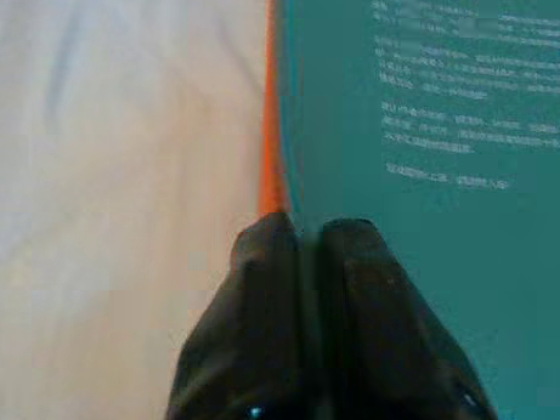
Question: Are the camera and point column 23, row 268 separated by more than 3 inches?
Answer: Yes.

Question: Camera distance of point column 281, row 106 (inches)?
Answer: 5.5 inches.

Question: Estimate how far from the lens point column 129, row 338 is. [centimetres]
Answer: 13.2 centimetres.

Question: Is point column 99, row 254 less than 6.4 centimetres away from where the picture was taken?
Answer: No.

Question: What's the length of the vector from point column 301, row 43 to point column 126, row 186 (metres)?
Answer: 0.070 metres.

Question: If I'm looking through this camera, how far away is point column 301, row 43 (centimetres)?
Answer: 14.8 centimetres.

